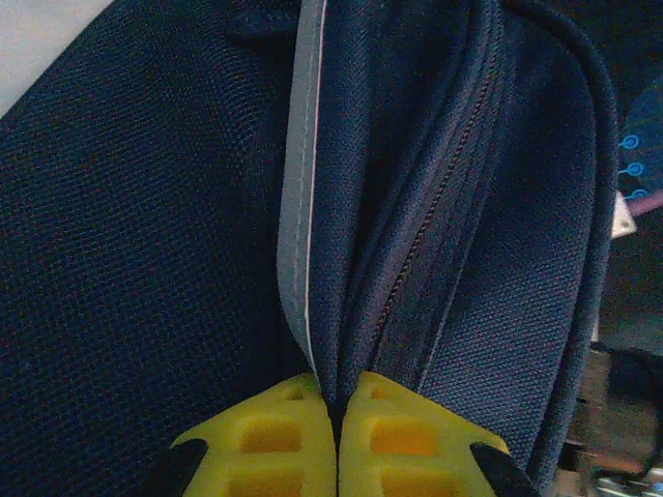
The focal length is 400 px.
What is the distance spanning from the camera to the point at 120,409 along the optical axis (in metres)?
0.098

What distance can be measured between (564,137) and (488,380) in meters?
0.077

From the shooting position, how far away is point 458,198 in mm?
108

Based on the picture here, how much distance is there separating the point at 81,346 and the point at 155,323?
1.9 centimetres

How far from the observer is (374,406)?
0.073m

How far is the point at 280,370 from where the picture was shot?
0.100 m

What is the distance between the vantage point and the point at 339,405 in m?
0.075

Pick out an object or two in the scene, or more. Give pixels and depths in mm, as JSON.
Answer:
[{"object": "zipper", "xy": [425, 207], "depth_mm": 95}, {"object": "student bag", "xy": [124, 259], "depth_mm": 111}]

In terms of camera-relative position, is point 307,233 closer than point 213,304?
Yes

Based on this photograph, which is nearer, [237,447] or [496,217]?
[237,447]

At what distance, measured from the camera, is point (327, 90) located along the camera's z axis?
92 mm

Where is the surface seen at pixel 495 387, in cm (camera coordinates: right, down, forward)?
(4.2, 3.6, 10.2)

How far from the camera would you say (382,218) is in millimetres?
92

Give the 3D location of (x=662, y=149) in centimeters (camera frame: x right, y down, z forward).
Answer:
(42.6, -12.7, 51.4)

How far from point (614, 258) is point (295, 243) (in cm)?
65.1

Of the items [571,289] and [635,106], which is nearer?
[571,289]

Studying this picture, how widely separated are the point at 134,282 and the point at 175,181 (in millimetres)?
32

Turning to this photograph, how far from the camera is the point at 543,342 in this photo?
10.5 centimetres
